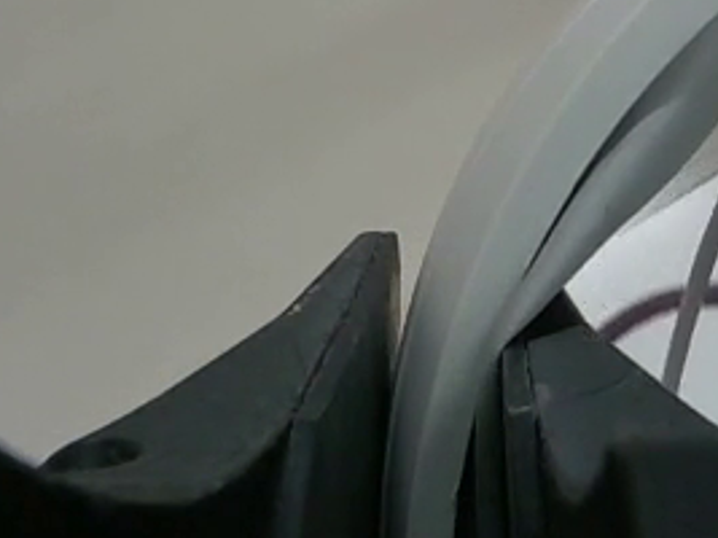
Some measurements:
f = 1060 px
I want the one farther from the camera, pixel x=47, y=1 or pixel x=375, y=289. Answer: Out of pixel x=47, y=1 and pixel x=375, y=289, the one further from the camera is pixel x=47, y=1.
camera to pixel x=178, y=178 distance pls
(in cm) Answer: Pixel x=178, y=178 sits 66.9cm from the camera.
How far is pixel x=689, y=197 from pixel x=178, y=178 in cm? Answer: The distance from pixel x=689, y=197 to pixel x=178, y=178 is 45.8cm.
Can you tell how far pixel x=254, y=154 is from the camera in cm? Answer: The z-distance from the camera to pixel x=254, y=154 is 68.8cm.
